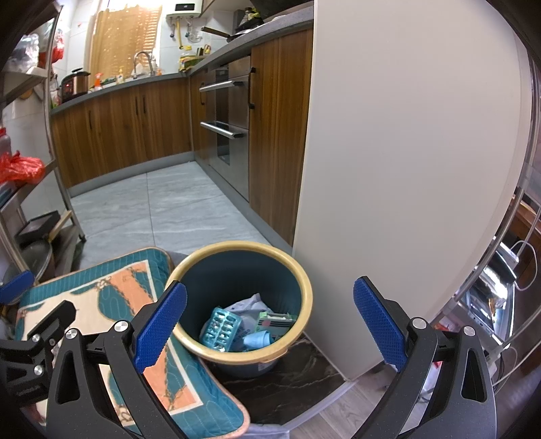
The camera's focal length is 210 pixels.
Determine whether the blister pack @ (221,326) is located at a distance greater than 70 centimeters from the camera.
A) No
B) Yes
A

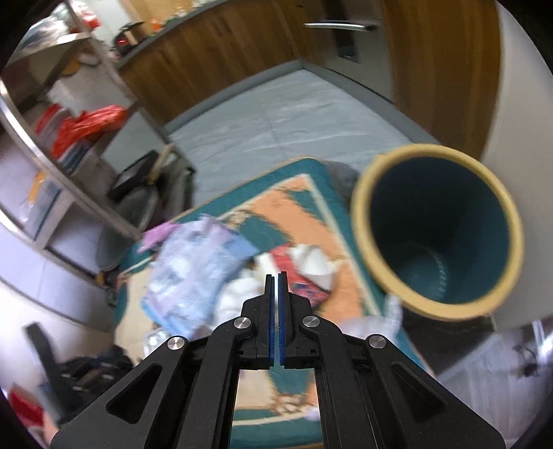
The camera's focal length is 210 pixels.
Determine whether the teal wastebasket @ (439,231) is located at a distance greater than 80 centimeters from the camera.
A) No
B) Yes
A

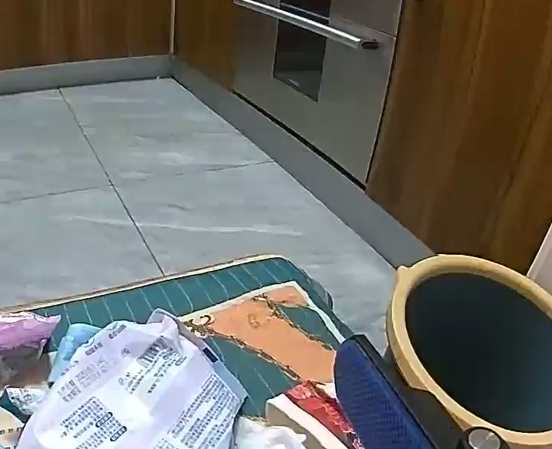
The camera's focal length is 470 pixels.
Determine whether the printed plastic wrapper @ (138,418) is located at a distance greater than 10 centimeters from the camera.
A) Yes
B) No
A

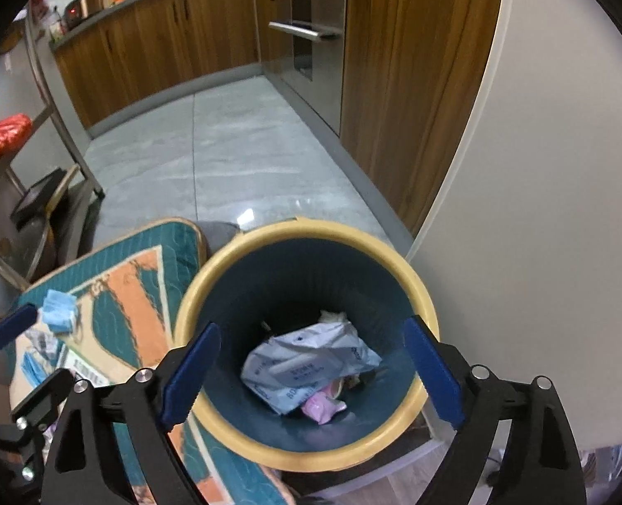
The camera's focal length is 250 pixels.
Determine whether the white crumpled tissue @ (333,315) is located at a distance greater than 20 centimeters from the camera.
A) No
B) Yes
B

